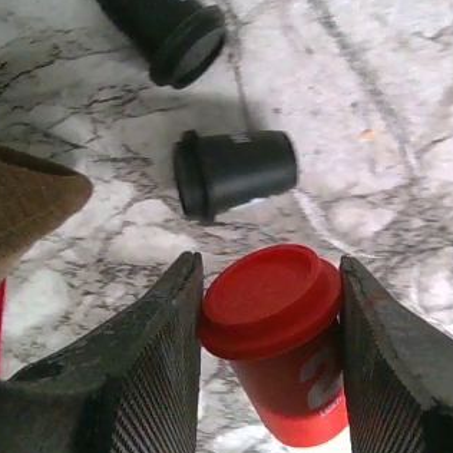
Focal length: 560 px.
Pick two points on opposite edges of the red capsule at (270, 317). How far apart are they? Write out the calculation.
True size ≈ 5.0 cm
Endpoints: (267, 247), (276, 439)
Apparent size = sqrt((276 - 267)^2 + (439 - 247)^2) = 192 px
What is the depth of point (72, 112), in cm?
21.8
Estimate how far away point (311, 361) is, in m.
0.126
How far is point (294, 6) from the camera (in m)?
0.229
